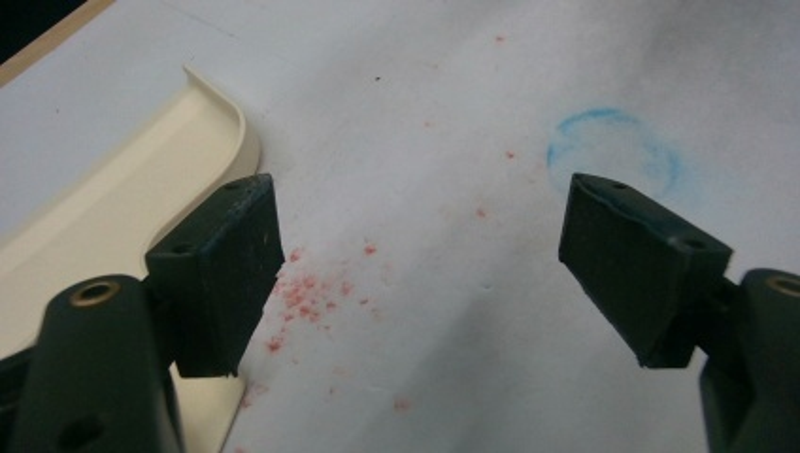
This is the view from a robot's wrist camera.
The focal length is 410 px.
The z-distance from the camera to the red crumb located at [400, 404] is 13 centimeters.
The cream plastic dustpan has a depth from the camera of 22 centimeters.
